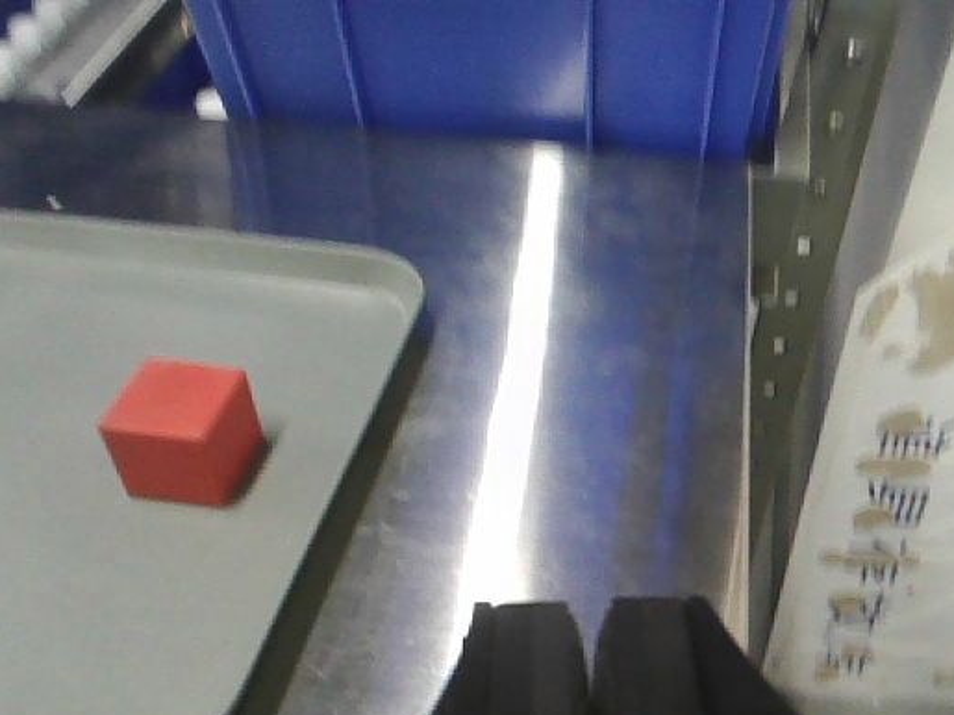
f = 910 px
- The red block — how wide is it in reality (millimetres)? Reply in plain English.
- The estimated width of the red block is 51 mm.
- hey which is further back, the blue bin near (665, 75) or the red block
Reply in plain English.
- Of the blue bin near (665, 75) and the red block, the one farther from the camera is the blue bin.
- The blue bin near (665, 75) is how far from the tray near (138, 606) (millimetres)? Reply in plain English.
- Between the tray near (138, 606) and the blue bin near (665, 75), the distance is 337 mm.
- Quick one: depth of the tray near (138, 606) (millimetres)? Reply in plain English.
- Relative to the camera, the tray near (138, 606) sits at a depth of 278 mm.
